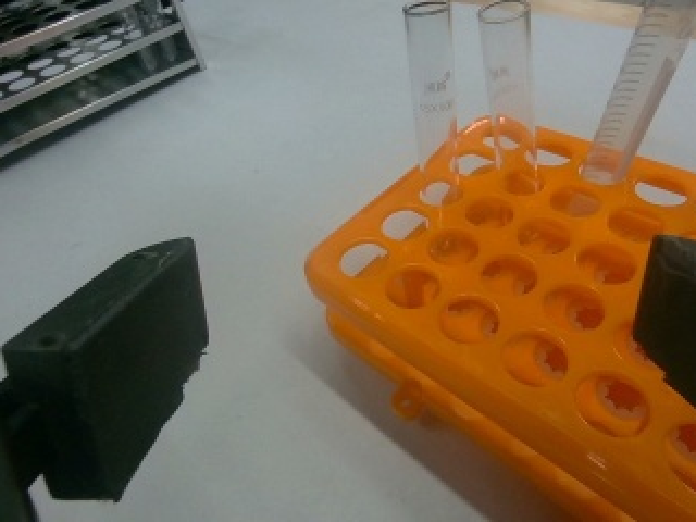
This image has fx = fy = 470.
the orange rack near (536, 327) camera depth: 5 inches
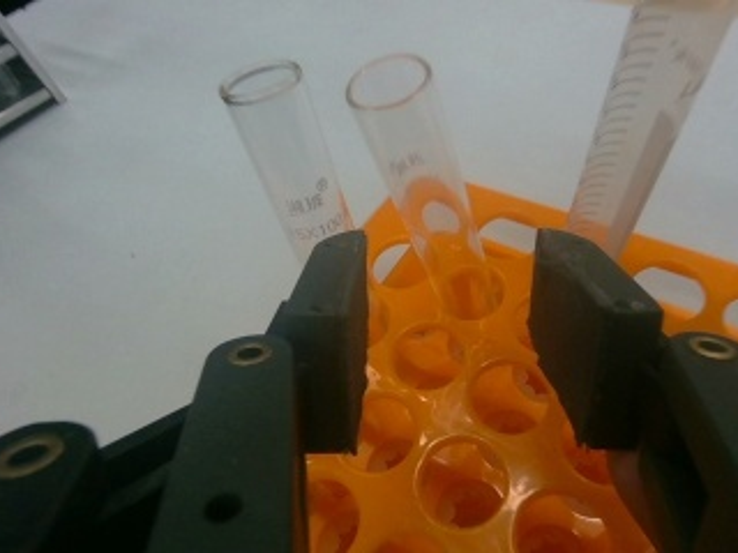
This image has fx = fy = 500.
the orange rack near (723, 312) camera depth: 5 inches
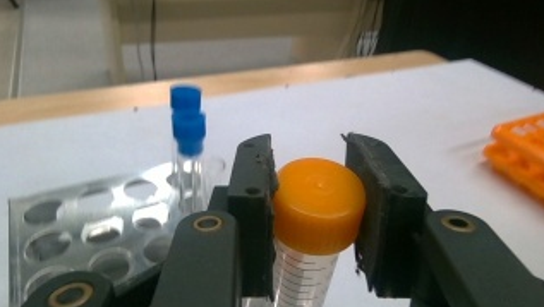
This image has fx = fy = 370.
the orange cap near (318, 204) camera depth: 4 inches
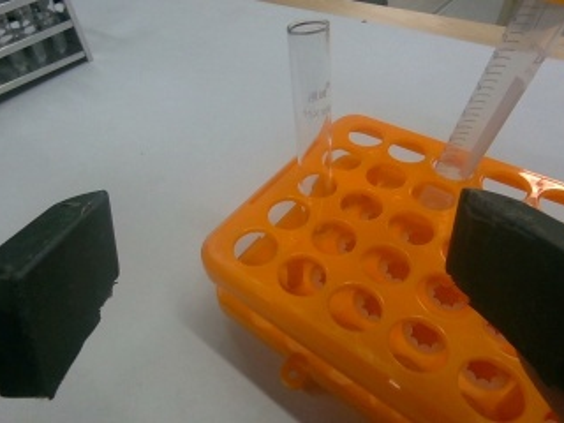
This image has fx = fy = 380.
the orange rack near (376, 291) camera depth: 5 inches
